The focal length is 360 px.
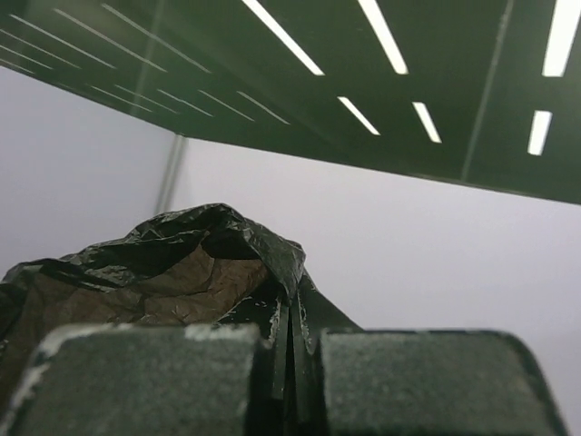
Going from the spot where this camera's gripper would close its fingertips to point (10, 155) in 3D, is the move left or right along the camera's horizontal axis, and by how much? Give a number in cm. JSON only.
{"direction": "left", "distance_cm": 57.5}

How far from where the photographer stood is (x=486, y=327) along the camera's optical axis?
1.905 feet

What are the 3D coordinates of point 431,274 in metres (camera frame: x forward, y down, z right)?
(0.630, 0.094, 0.244)

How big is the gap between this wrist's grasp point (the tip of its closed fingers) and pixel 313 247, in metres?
0.609

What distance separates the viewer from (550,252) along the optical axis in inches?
21.30

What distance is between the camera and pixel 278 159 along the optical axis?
2.716ft

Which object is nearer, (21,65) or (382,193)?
(382,193)

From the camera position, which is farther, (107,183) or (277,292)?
(107,183)

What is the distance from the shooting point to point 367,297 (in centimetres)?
68.7

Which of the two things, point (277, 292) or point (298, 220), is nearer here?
point (277, 292)

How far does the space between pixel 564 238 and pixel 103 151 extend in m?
0.954

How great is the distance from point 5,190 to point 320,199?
643mm

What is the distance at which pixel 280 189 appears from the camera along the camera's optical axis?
81.7 centimetres

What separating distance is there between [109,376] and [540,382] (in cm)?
3.8

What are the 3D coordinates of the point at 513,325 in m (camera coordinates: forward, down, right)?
(0.560, 0.165, 0.349)

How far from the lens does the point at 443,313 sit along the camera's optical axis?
61.7 cm

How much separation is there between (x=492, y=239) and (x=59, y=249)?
35.29 inches

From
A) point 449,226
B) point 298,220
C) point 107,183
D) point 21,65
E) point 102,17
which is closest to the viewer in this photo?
point 449,226

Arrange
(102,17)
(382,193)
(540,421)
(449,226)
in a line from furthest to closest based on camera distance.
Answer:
(102,17) → (382,193) → (449,226) → (540,421)

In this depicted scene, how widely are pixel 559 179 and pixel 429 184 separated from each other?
1.054 metres

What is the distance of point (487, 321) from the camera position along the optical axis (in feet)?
1.911

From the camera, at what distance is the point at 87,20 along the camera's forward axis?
1424 millimetres

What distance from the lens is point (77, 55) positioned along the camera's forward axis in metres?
1.554

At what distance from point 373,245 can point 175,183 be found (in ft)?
1.975

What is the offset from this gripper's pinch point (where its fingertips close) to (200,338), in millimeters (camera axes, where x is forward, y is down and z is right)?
(-112, -7, -8)

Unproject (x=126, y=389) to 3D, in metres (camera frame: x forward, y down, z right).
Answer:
(0.031, 0.015, -0.015)

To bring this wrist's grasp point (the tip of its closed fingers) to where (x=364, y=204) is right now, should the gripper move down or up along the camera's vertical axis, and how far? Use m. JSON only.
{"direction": "up", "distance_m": 0.053}
